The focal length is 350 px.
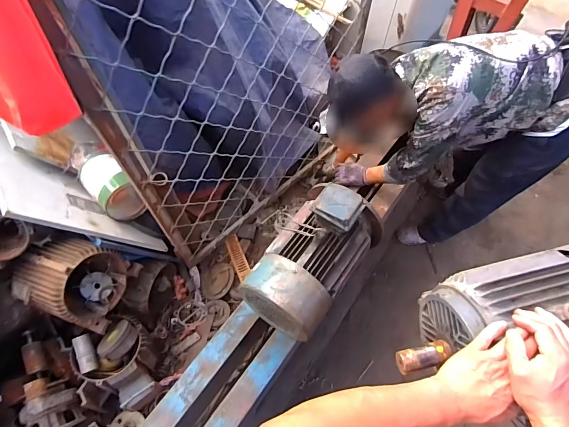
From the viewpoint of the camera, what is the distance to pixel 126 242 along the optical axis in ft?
4.065

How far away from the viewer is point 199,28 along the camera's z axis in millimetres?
1204

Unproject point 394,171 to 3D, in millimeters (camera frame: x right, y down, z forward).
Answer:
(389, -146, 1221)

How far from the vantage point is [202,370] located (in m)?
1.049

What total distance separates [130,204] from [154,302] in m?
0.454

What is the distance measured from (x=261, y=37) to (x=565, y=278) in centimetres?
128.2

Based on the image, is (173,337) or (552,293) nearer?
(552,293)

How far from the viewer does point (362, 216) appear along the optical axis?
107.4 cm

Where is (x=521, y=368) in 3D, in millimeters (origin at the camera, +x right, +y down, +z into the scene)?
(308, 201, 432)

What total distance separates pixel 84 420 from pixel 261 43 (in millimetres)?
1510

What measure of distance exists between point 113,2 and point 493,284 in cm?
126.1

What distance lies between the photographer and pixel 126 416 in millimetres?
1265

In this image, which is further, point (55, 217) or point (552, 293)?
point (55, 217)

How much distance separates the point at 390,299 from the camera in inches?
63.74

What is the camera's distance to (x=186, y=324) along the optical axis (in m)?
1.480

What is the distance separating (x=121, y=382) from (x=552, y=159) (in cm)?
162.0

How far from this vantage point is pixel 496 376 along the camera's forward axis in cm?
45.7

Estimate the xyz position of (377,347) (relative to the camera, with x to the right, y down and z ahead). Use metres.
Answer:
(0.417, 0.600, 1.524)

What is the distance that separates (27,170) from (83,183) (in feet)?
0.533

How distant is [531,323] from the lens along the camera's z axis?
46.3cm

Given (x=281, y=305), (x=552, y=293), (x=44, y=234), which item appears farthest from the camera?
(x=44, y=234)

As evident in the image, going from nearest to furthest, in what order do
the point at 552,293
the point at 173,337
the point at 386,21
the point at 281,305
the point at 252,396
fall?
the point at 552,293 < the point at 281,305 < the point at 252,396 < the point at 173,337 < the point at 386,21

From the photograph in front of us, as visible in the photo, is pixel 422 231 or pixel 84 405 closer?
pixel 84 405
